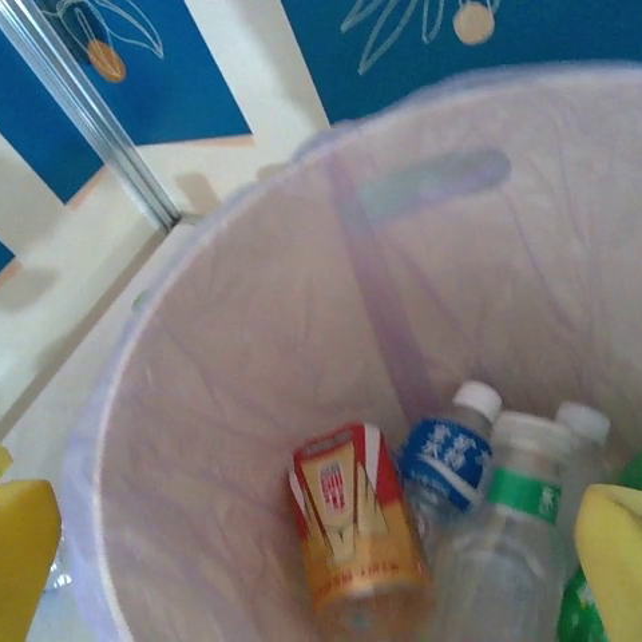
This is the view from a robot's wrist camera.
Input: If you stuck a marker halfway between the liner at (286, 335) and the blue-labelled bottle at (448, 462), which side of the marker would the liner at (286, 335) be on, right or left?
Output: left
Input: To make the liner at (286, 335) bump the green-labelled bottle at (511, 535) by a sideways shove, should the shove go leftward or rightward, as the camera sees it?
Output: rightward
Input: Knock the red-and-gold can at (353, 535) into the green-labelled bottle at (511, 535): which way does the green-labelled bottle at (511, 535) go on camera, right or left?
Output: right
